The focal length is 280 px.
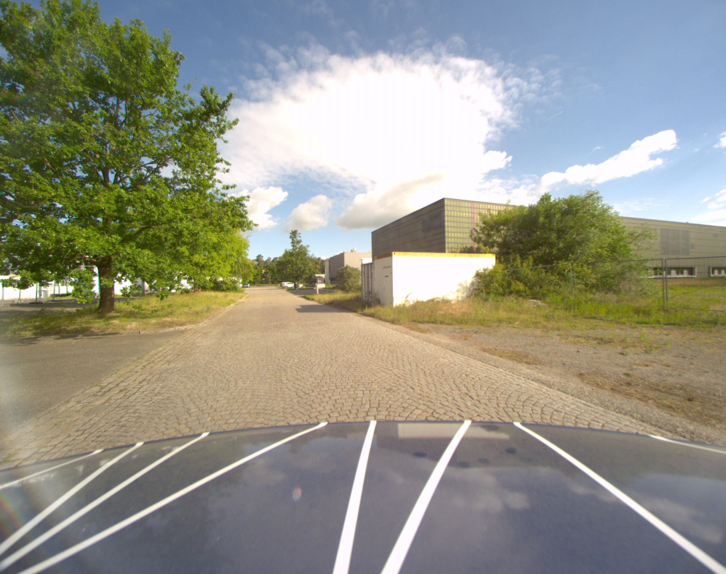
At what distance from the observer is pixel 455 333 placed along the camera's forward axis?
7927 millimetres

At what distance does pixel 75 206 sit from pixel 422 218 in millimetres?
31612

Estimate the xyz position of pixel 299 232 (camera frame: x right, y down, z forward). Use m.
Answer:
(-14.85, -12.80, 66.86)

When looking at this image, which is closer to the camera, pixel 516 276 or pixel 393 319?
pixel 393 319

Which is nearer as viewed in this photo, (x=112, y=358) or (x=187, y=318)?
(x=112, y=358)

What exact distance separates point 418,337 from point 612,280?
626 inches

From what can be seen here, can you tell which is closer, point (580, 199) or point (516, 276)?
point (516, 276)

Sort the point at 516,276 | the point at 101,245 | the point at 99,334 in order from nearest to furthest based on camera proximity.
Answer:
1. the point at 101,245
2. the point at 99,334
3. the point at 516,276

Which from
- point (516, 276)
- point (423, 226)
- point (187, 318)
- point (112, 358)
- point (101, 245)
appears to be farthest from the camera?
point (423, 226)

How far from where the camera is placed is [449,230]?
30325 millimetres

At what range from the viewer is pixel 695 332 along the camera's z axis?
23.5ft

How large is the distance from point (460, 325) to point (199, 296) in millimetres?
18223

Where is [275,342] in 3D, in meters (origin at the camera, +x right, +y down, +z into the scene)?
(-2.44, 1.57, 8.03)

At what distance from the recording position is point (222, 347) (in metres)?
7.71

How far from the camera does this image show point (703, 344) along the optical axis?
613cm

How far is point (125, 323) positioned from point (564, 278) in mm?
21212

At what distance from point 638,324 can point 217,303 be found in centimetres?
2001

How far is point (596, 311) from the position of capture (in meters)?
10.2

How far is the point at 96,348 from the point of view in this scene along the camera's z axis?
7.90 m

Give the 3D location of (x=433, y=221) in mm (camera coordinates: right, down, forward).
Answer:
(8450, -7739, 32432)

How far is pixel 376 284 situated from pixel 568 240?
1092cm

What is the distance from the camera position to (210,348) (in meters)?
7.61

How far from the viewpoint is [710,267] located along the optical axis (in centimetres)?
4771
